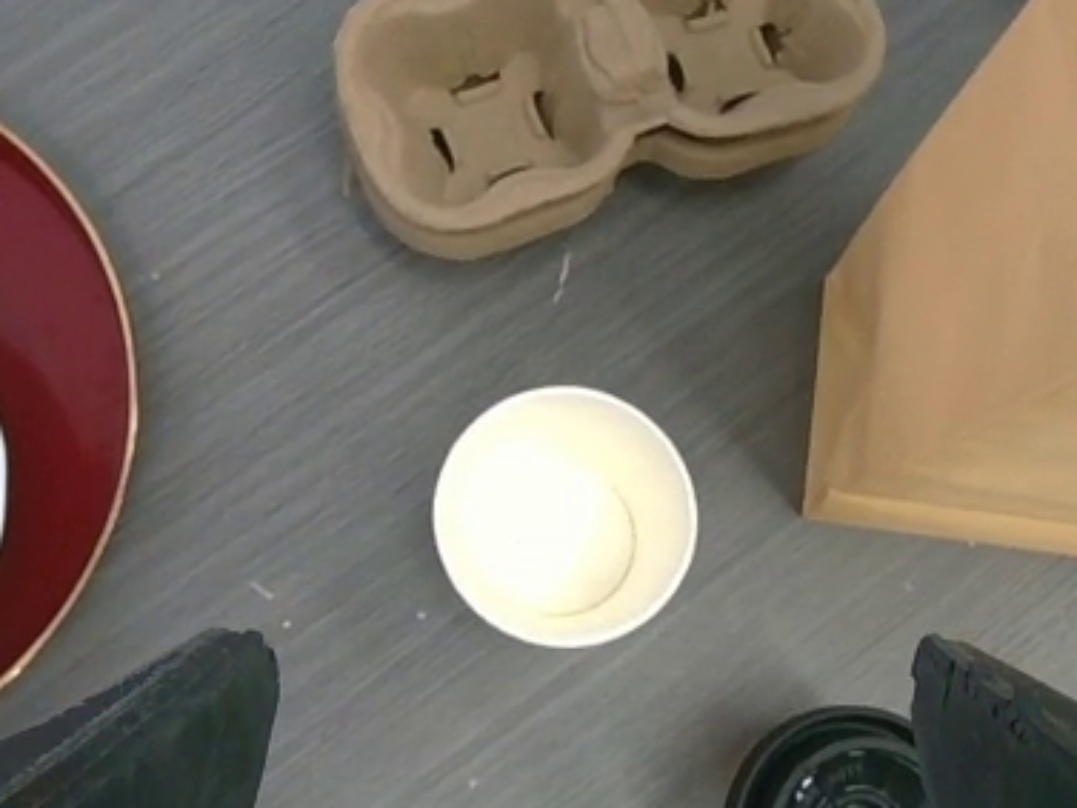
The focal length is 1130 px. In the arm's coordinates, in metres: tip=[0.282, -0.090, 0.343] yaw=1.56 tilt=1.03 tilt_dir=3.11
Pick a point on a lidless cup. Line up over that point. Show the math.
Lidless cup: at (564, 515)
Spot straight below the gripper: (567, 680)
Error right in the image: about -0.001 m
Error up in the image: about 0.066 m
Image right, in the arm's axes = (cos(yaw), sin(yaw)) = (cos(1.56), sin(1.56)) = (0.011, 1.000)
Image up, in the arm's axes = (-sin(yaw), cos(yaw)) = (-1.000, 0.011)
Move = error right * image right + error up * image up = -0.001 * (0.011, 1.000) + 0.066 * (-1.000, 0.011) = (-0.066, 0.000) m
New position = tip + move = (0.282, -0.090) + (-0.066, 0.000) = (0.216, -0.090) m
Length of the move = sqrt((-0.066)^2 + 0.000^2) = 0.066 m
Already lined up (within 0.02 m)? 0.066 >= 0.02, so no
